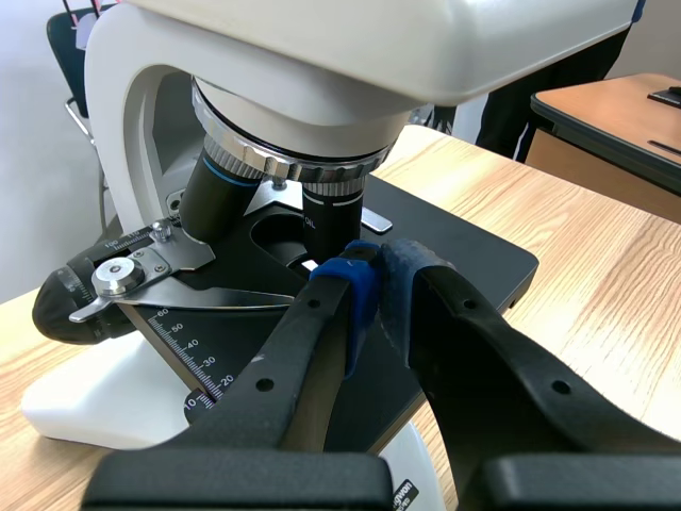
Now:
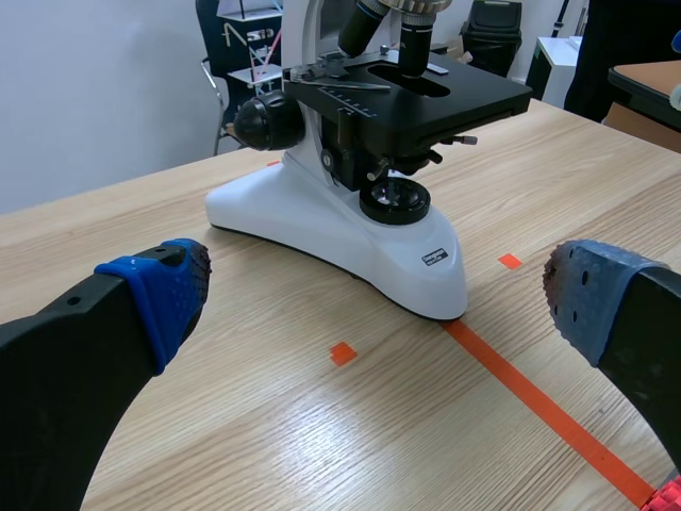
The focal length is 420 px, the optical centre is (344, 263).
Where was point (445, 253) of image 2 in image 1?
[414, 490]
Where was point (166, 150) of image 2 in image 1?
[37, 208]
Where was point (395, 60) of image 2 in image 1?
[298, 203]
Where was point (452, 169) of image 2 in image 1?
hidden
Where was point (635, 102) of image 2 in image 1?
[560, 131]
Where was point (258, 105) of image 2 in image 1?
[69, 286]
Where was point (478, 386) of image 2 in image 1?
out of view
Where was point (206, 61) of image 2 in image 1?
[72, 101]
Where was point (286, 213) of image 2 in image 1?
[154, 430]
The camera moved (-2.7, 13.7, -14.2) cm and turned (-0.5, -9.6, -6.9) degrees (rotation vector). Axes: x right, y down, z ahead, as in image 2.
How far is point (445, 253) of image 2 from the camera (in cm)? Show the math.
In image 1: (414, 490)
Lens distortion: small
With the camera's turn undone = (414, 490) rotated by (0.5, 9.6, 6.9) degrees = (459, 505)
Shift in y = 505 - 253 = 252 px
Pixels from centre = 505 - 263 = 242 px
Depth = (focal length × move down - pixels from centre × move ahead) / shift = (420 × 13.7 - 242 × (-14.2)) / 252 = (5754 - (-3436.4)) / 252 = 9190.4 / 252 = 36.5 cm
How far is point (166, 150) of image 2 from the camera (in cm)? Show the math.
In image 1: (37, 208)
Lens distortion: small
With the camera's turn undone = (37, 208) rotated by (0.5, 9.6, 6.9) degrees = (141, 181)
Shift in y = 181 - 150 = 31 px
Pixels from centre = 181 - 263 = -82 px
Depth = (focal length × move down - pixels from centre × move ahead) / shift = (420 × 13.7 - (-82) × (-14.2)) / 31 = (5754 - 1164.4) / 31 = 4589.6 / 31 = 148.1 cm
